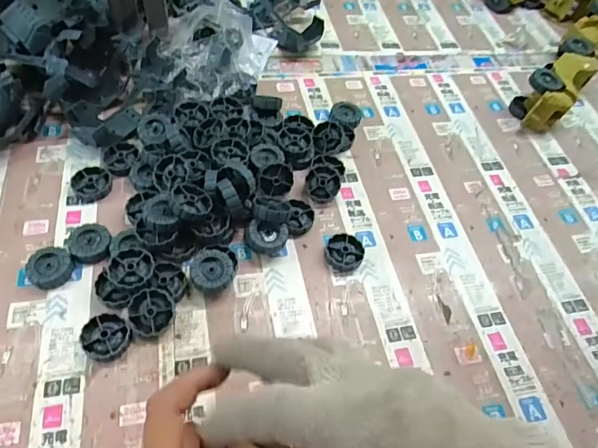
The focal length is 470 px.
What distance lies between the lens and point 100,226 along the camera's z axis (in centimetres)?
44.4

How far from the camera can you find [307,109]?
593 mm

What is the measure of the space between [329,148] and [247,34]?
192 millimetres

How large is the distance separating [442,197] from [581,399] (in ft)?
0.775

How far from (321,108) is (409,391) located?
1.390 feet

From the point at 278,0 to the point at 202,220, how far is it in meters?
0.419

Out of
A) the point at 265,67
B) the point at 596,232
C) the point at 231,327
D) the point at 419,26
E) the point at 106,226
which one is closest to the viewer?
the point at 231,327

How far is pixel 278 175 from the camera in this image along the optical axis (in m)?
0.492

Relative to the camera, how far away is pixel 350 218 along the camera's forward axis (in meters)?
0.505

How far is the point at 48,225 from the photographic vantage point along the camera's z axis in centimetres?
45.4

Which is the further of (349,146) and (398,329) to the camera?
(349,146)

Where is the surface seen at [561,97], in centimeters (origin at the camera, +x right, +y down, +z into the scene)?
(32.0, -15.5, 57.7)

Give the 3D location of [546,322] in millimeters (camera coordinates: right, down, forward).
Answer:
(238, 95, 457)

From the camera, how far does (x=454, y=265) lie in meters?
0.485

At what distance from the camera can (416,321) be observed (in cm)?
44.4

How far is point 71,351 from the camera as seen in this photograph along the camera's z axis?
1.263 feet

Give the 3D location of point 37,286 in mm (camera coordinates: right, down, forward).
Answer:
(-233, 56, 412)

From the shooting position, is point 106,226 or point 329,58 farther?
point 329,58

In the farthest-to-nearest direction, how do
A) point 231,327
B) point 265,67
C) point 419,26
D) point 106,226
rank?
1. point 419,26
2. point 265,67
3. point 106,226
4. point 231,327

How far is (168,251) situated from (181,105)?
0.189 meters

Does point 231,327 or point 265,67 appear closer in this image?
point 231,327

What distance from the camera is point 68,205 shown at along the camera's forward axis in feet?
1.540

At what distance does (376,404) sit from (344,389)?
19 mm
